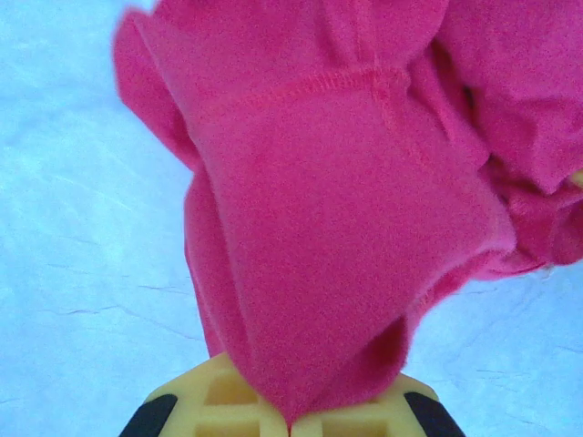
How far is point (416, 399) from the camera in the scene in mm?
61

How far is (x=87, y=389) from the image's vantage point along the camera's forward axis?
0.201 meters

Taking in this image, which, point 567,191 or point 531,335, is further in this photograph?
point 531,335

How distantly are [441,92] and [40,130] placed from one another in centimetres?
21.7

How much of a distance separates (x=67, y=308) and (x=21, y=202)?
2.59 inches

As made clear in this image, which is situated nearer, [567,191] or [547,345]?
[567,191]

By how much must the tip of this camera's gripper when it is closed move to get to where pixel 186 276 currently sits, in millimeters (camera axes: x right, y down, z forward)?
(-58, -2, 114)

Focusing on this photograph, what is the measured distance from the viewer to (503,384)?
216 millimetres

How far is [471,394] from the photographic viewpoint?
21.5 cm

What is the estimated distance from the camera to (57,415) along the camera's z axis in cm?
20.0

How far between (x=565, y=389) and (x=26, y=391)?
318mm

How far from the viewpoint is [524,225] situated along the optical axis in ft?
0.627

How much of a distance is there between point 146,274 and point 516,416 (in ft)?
0.784

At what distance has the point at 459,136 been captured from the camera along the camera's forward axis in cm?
17.3

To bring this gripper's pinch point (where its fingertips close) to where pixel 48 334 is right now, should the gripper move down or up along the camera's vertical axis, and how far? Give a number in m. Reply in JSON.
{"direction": "down", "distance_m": 0.030}

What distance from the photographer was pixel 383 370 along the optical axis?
0.218ft

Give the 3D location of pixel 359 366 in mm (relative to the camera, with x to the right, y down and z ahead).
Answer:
(14, 27, 67)

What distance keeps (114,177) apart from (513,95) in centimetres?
20.7

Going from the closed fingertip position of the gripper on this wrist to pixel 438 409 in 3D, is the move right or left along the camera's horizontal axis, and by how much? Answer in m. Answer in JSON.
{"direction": "right", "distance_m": 0.025}

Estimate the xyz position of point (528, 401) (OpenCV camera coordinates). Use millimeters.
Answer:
(149, 112, 217)

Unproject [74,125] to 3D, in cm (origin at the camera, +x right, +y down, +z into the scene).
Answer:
(-12.3, -5.5, 20.5)

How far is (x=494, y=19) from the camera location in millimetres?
146

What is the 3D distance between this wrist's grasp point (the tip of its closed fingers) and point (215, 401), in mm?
29

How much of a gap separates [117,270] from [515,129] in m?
0.220
